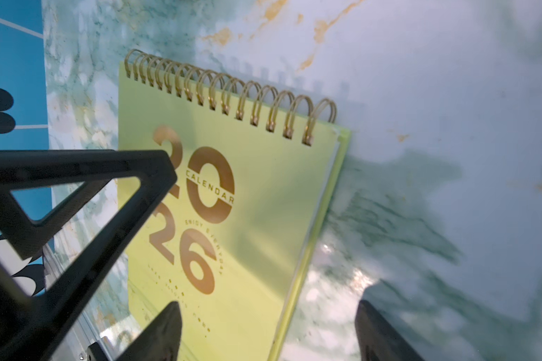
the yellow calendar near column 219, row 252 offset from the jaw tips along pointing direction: 0.044 m
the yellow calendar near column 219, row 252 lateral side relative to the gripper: Left
